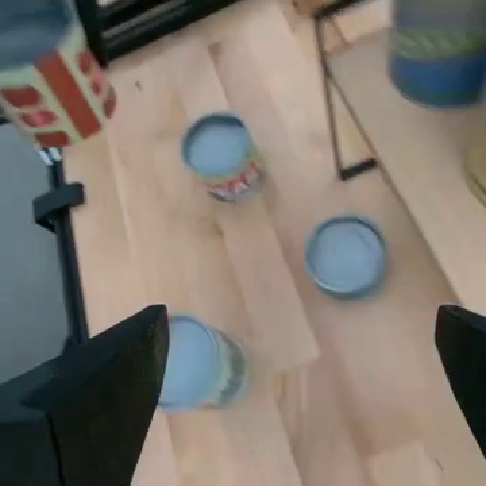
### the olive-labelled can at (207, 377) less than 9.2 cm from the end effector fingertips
No.

